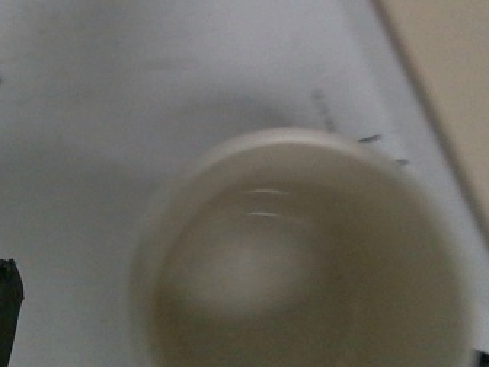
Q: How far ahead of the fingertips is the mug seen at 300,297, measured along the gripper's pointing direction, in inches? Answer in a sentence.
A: The fingertips would draw level with the mug seen at 300,297 after a forward move of 3.7 inches.
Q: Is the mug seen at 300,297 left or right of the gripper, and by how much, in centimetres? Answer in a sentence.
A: To line the gripper up with the mug seen at 300,297, it needs to move 3.5 centimetres right.
